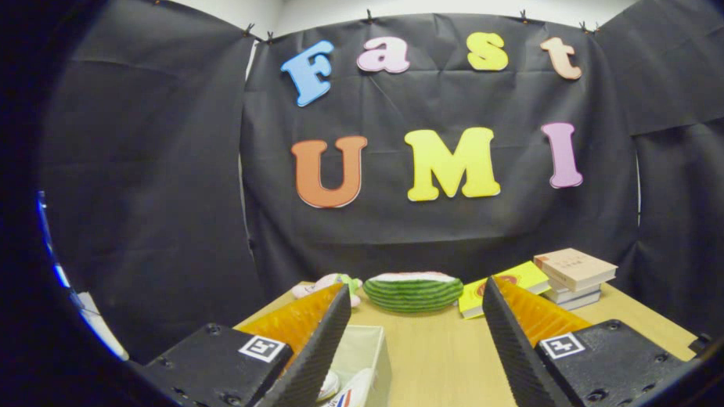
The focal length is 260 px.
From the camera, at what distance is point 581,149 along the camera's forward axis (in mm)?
737

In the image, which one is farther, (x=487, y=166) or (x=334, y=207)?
(x=334, y=207)

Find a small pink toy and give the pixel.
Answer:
[324,282]

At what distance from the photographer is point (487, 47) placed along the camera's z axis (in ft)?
2.687

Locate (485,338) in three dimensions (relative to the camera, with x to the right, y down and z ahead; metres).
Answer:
(0.260, 0.363, 0.460)

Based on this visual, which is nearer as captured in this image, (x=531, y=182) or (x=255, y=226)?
(x=531, y=182)

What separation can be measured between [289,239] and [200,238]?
0.410m

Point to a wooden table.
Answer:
(443, 376)

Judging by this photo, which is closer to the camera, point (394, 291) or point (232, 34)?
point (394, 291)

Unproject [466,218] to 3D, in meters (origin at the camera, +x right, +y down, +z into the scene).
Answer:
(0.388, 0.069, 0.899)

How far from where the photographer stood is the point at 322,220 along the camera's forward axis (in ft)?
3.500

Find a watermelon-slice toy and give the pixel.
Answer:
[413,290]

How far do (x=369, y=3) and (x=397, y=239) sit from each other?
141.8cm

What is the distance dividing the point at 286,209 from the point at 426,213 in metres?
0.594

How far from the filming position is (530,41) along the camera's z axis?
752 mm

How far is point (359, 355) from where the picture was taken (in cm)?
40.4

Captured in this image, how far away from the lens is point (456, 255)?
915 mm

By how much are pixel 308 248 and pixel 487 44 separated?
4.272ft

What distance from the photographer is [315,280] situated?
1111 mm

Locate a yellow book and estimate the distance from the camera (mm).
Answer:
(531, 277), 582 mm

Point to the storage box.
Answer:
[365,369]

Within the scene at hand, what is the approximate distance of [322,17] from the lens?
1.077 m
